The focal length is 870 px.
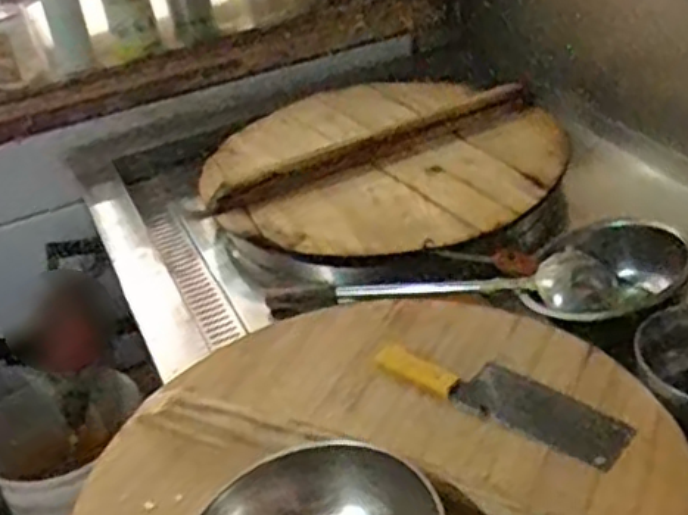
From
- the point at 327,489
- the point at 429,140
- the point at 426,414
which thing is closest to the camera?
the point at 327,489

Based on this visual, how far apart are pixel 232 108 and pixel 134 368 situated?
575 millimetres

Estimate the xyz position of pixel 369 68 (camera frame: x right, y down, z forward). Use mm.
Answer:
(54, -403, 1858)

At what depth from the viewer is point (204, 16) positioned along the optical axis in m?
1.737

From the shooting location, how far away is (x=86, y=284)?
70.13 inches

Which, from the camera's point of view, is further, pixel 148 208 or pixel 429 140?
pixel 148 208

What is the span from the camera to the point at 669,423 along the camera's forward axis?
83.6cm

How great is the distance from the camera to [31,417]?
171.4cm

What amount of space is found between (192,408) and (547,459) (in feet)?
1.155

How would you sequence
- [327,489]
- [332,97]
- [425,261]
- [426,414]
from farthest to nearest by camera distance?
[332,97], [425,261], [426,414], [327,489]

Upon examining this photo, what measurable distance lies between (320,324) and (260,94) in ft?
2.778

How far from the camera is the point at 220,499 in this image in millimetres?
754

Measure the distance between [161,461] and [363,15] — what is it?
1.193 metres

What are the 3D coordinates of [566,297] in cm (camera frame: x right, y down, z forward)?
(26.3, 4.8, 102.1)

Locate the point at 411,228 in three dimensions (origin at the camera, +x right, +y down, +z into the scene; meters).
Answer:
(0.094, -0.040, 1.198)

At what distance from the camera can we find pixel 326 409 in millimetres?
917

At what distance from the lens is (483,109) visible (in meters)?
1.451

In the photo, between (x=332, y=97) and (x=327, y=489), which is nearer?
(x=327, y=489)

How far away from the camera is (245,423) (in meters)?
0.864

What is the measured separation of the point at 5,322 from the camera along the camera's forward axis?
1780mm

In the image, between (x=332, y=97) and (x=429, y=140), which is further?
(x=332, y=97)

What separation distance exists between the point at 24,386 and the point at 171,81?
64.7cm
